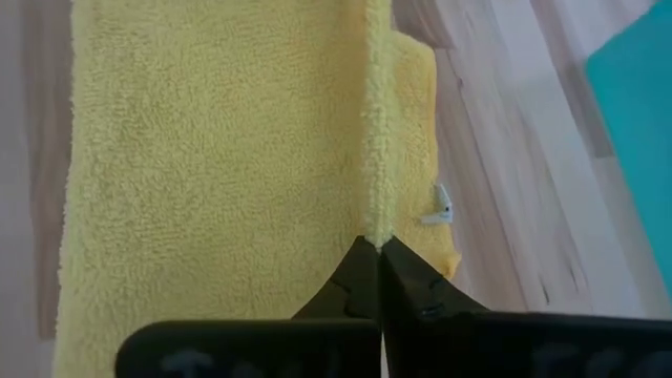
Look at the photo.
the spot at pixel (604, 65) or the spot at pixel (218, 28) nearer to camera
Return JSON.
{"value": "spot at pixel (218, 28)"}
From the camera's point of view, which is nearer: the spot at pixel (62, 152) or the spot at pixel (450, 169)? Return JSON.
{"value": "spot at pixel (62, 152)"}
is the spot at pixel (195, 215) closer than 7 inches to the camera
Return JSON.
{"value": true}
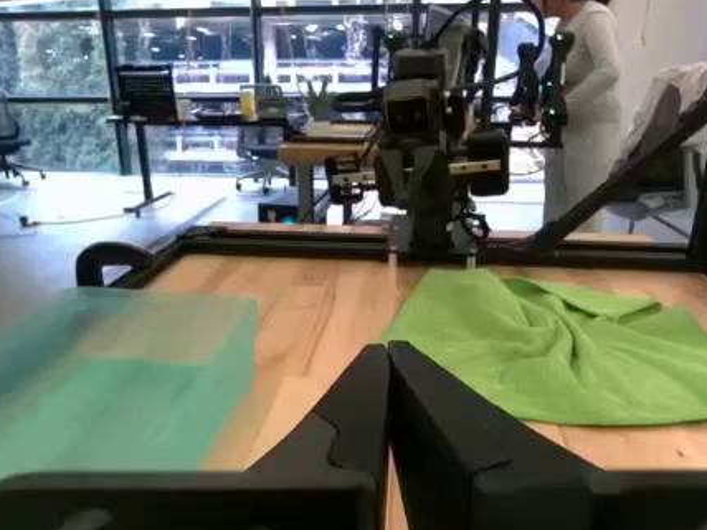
the spot at pixel (354, 370) or the spot at pixel (509, 274) nearer to camera
Return JSON.
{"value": "spot at pixel (354, 370)"}
From the camera's point of view, which is nearer: the spot at pixel (93, 63) or the spot at pixel (63, 278)? Return JSON.
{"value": "spot at pixel (63, 278)"}
is the spot at pixel (204, 33) closer than 70 inches to the camera
Return JSON.
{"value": false}
